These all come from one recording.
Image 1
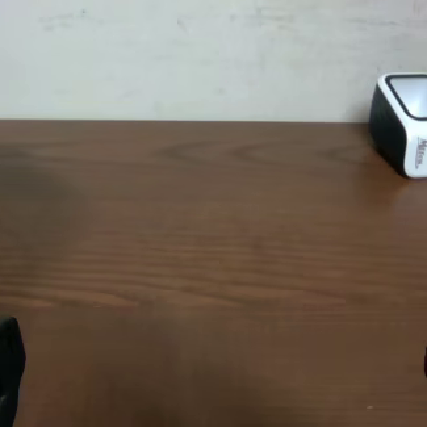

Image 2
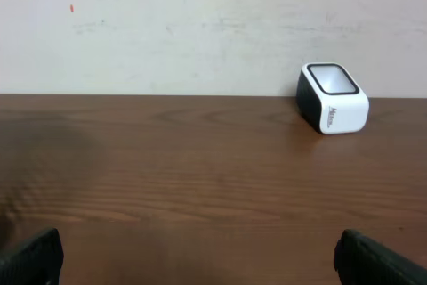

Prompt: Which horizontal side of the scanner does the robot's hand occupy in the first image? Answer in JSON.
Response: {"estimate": "left"}

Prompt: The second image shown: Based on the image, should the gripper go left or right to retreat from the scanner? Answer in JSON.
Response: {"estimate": "left"}

